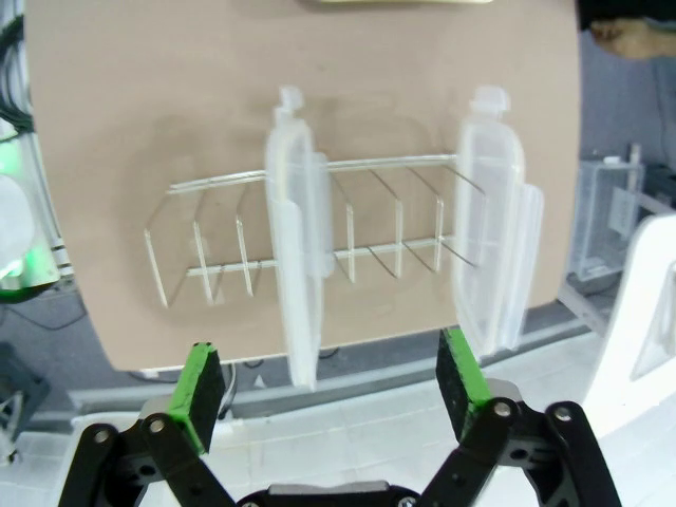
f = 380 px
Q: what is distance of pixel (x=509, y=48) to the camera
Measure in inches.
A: roughly 13.1in
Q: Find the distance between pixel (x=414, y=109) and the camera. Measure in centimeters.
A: roughly 34.6cm
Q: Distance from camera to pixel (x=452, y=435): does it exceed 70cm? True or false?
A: true
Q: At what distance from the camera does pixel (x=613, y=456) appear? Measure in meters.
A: roughly 1.085m
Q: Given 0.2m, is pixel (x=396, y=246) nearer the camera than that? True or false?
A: false
